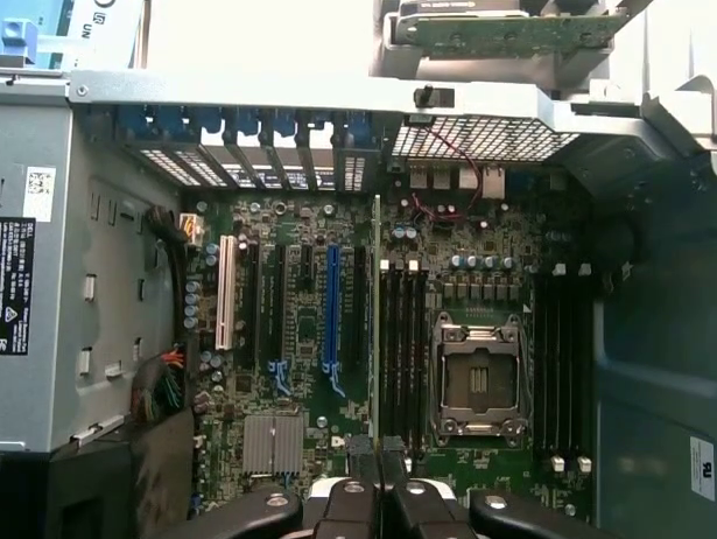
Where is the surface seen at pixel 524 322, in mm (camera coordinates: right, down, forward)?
(131, 42, 364)

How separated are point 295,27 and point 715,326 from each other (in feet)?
1.22

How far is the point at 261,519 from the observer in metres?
0.08

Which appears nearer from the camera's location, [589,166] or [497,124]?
[497,124]

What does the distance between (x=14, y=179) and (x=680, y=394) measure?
377 millimetres

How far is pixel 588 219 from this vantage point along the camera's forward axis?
0.37 metres

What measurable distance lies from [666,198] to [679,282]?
53 mm

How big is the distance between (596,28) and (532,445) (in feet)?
1.03

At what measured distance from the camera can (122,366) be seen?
27.6cm

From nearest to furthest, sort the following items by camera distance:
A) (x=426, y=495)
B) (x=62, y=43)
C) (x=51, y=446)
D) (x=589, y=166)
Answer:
1. (x=426, y=495)
2. (x=51, y=446)
3. (x=589, y=166)
4. (x=62, y=43)

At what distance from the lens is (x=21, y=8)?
357 mm

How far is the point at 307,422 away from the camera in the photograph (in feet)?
1.16

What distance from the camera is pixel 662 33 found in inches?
16.21

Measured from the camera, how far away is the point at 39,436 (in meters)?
0.21

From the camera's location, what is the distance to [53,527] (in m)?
0.21

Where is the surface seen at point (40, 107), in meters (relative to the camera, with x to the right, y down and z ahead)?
(-0.152, -0.077, 0.216)

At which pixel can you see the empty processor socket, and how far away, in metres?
[479,379], 0.357 metres

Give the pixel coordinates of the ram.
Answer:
(378,327)

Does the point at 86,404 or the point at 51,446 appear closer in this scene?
the point at 51,446
